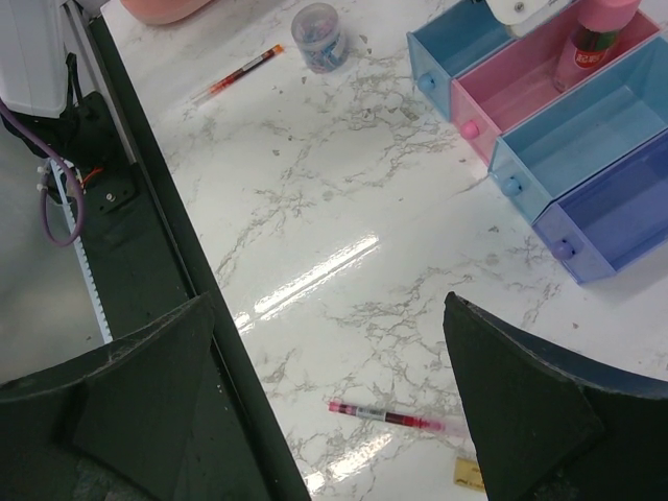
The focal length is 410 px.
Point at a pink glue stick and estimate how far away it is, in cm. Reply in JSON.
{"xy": [601, 20], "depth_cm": 33.2}
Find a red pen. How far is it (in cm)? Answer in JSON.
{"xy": [277, 49], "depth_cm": 54.6}
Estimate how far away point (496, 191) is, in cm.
43.2
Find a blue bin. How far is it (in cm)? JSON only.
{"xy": [599, 122], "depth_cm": 41.6}
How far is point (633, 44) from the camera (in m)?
0.384
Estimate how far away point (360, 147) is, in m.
0.483
